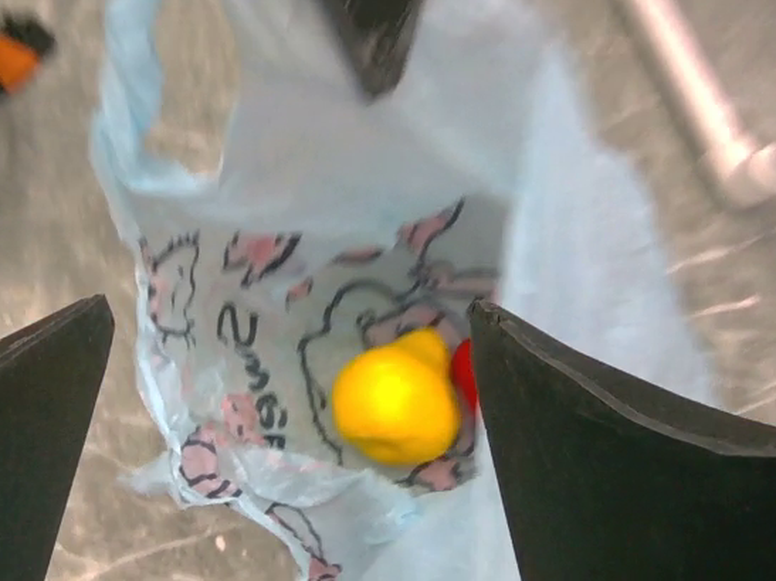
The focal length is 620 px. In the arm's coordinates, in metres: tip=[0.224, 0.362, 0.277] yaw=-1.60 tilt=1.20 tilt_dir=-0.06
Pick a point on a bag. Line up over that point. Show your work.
Bag: at (392, 209)
Going straight down, the gripper lands at: (268, 394)
Offset right in the picture ≈ 0.059 m
Offset up in the picture ≈ 0.088 m
Picture right, in the arm's axes = (cos(yaw), sin(yaw)) = (cos(-1.60), sin(-1.60)) = (-0.029, -1.000)
Picture up, in the arm's axes = (-sin(yaw), cos(yaw)) = (1.000, -0.029)
Move = offset right · picture right + offset up · picture up = 0.059 · (-0.029, -1.000) + 0.088 · (1.000, -0.029) = (0.086, -0.062) m
New position = tip + move = (0.224, 0.362) + (0.086, -0.062) = (0.310, 0.300) m
Length of the move = √(0.086² + (-0.062)²) = 0.106 m
Lined up before moving (within 0.02 m)? 0.106 ≥ 0.02, so no
